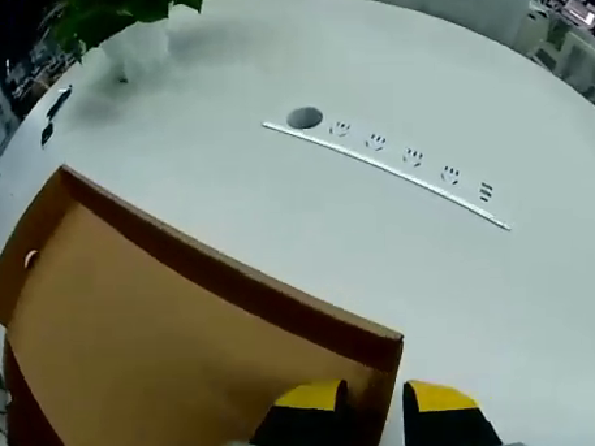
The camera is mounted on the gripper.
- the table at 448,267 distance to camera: 20.1 cm
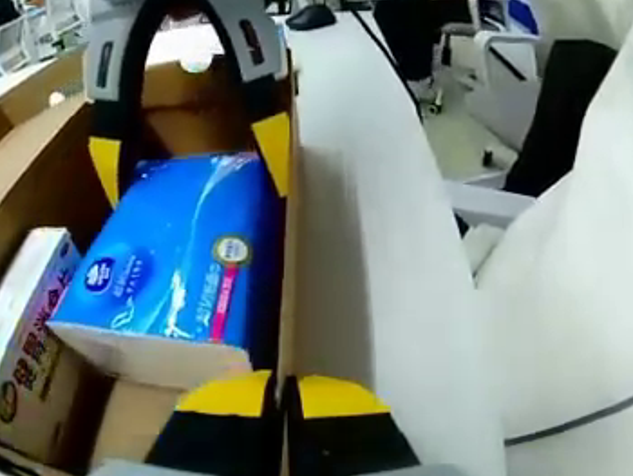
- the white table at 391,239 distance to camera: 25.5 cm
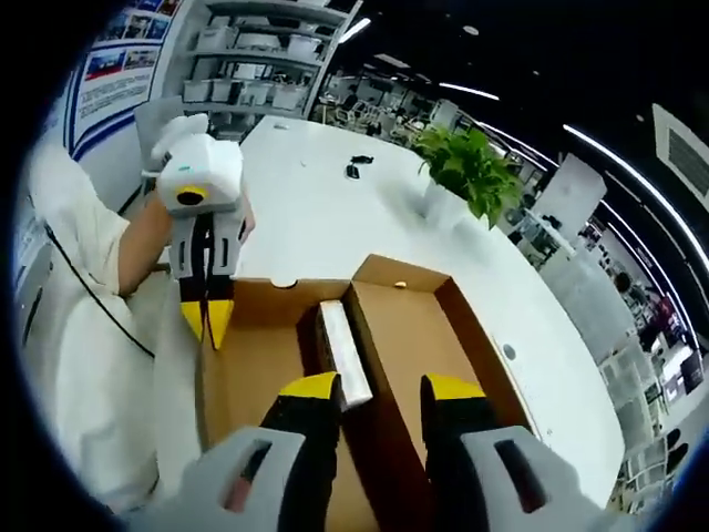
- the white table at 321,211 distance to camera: 52.7 cm
